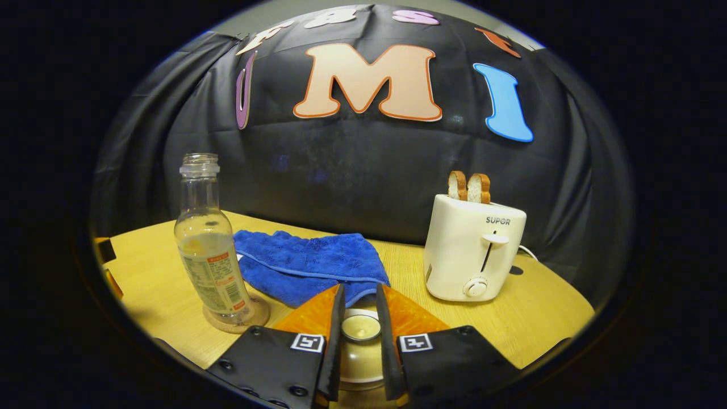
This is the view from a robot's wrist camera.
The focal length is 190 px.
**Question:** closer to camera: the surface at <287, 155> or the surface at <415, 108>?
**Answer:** surface at <415, 108>

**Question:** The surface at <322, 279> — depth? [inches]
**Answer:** 9.0

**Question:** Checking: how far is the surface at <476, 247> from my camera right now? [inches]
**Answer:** 7.6

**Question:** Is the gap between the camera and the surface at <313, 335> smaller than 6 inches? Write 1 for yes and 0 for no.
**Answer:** 1

